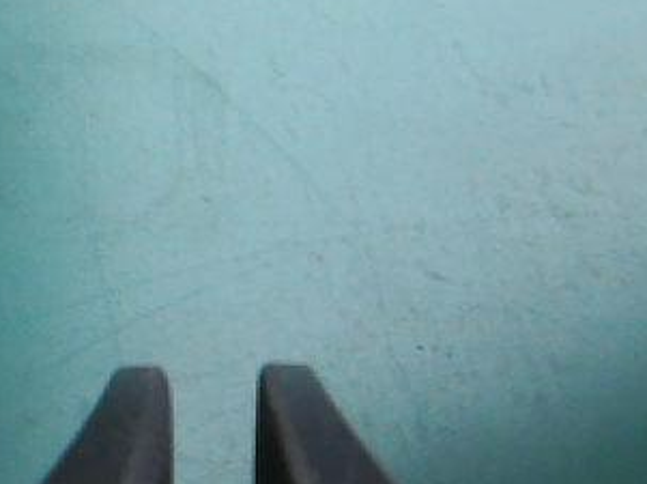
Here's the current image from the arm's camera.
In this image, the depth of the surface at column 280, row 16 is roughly 40.7 cm.
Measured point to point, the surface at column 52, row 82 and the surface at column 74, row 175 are 3.9 cm apart.
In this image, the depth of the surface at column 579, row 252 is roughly 38.5 cm.
